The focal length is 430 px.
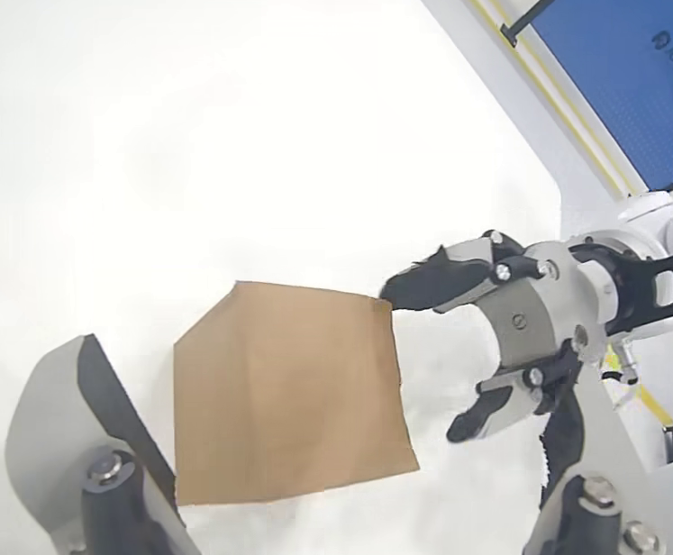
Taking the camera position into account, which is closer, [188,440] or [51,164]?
[188,440]

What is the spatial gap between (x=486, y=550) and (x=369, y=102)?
40.6cm

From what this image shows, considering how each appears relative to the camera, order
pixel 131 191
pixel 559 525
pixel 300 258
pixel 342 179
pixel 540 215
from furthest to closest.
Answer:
pixel 540 215 → pixel 342 179 → pixel 300 258 → pixel 131 191 → pixel 559 525

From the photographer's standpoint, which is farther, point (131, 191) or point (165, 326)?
point (131, 191)

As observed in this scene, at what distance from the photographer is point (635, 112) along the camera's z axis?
2.733 meters

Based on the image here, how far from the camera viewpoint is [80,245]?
216 mm

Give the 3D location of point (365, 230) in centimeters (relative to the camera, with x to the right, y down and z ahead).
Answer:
(2.3, -3.7, 35.8)

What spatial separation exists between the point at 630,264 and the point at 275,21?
33.5cm

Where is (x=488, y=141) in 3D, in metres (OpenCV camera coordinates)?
(0.195, -0.174, 0.572)

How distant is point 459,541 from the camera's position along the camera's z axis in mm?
282

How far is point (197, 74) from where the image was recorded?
12.26 inches

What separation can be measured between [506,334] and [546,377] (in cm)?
3.3

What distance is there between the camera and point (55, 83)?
24.3 centimetres

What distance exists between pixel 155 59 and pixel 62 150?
0.098m

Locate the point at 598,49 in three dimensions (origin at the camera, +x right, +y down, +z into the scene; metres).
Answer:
(1.532, -1.339, 2.598)

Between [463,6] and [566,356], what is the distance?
9.331ft

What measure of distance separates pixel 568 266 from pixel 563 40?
3032 mm

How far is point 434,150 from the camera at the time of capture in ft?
1.566

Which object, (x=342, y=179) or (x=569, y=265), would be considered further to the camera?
(x=342, y=179)

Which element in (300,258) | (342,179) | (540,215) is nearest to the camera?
(300,258)

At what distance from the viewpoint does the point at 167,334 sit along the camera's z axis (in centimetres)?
22.3

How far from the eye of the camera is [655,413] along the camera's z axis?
81.32 inches

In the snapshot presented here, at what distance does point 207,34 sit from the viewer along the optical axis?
33.3 centimetres
